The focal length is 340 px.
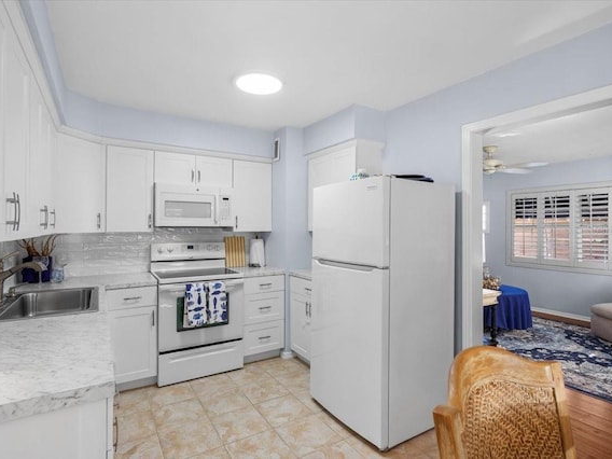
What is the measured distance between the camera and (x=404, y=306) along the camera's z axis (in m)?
2.16

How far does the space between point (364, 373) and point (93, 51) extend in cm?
264

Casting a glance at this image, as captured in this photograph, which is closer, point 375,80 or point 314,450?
point 314,450

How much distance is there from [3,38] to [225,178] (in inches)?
94.8

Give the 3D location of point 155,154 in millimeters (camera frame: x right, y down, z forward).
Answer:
(-1448, -720, 3246)

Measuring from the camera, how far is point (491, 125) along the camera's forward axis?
7.57 feet

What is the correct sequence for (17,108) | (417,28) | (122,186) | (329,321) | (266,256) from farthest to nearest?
(266,256) > (122,186) > (329,321) > (417,28) > (17,108)

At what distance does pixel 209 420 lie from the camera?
7.90 feet

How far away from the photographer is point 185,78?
8.07 ft

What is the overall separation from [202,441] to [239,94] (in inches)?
99.7

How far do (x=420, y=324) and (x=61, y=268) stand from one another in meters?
2.89

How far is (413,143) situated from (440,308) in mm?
1376

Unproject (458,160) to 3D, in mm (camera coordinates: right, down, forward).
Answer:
(1108, -506, 2524)

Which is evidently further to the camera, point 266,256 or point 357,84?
point 266,256

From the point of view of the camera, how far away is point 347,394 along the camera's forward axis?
2314 mm

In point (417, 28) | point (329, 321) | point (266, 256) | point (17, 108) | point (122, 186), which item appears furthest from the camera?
point (266, 256)

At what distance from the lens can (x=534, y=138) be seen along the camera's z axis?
4112 millimetres

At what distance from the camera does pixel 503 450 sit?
3.61 feet

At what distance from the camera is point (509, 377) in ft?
3.82

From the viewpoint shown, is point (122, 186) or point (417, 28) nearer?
point (417, 28)

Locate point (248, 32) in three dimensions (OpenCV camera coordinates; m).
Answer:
(-0.33, -1.10, 1.91)

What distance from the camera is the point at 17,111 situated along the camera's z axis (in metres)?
1.38

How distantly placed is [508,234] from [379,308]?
17.1 ft
